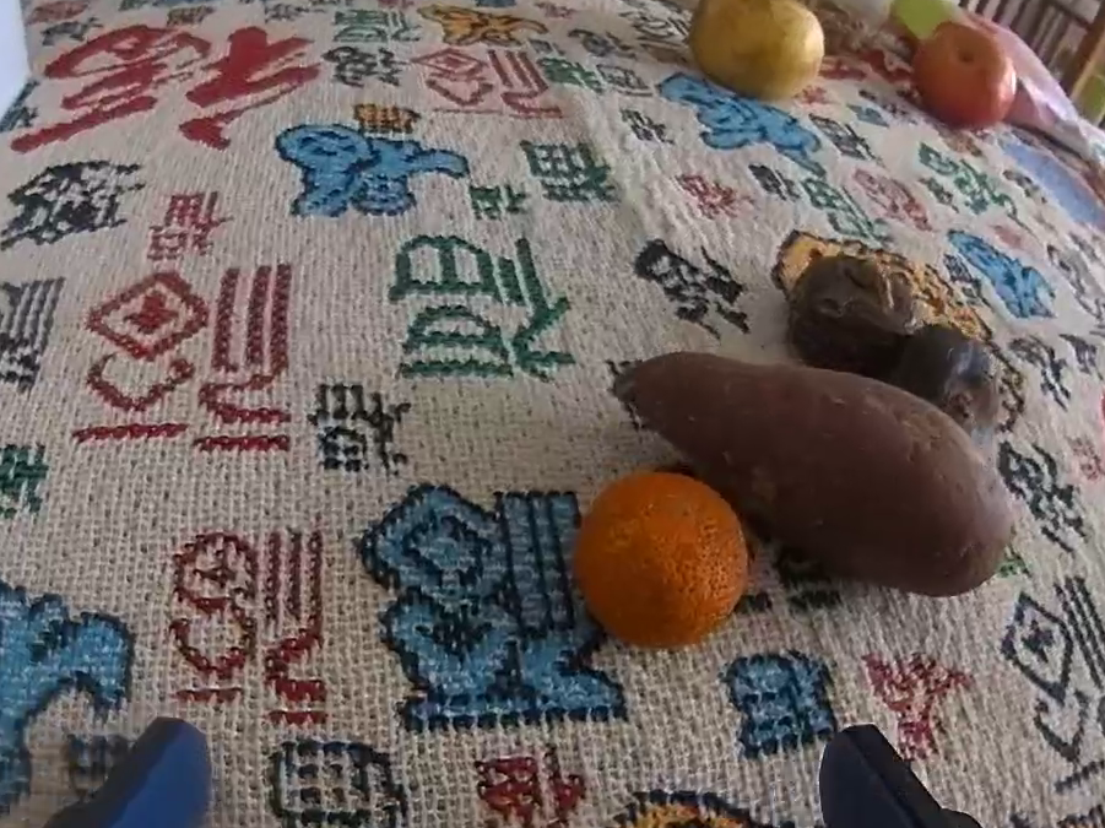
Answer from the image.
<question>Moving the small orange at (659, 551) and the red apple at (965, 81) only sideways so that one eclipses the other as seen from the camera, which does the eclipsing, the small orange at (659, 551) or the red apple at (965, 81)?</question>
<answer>the small orange</answer>
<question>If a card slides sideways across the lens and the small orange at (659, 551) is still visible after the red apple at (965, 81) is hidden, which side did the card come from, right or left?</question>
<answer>right</answer>
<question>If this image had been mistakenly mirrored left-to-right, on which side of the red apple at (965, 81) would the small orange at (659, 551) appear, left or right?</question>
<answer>right</answer>
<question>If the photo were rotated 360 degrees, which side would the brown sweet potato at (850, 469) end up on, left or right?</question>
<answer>right</answer>
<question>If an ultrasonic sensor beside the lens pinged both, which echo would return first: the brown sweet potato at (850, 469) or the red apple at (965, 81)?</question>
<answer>the brown sweet potato</answer>
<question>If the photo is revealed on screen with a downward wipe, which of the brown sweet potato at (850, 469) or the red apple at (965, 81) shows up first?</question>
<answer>the red apple</answer>
